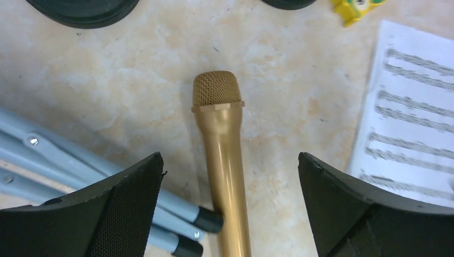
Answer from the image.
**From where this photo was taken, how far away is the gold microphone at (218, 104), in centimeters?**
Approx. 19.4 cm.

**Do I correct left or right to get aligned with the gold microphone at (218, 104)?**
Left.

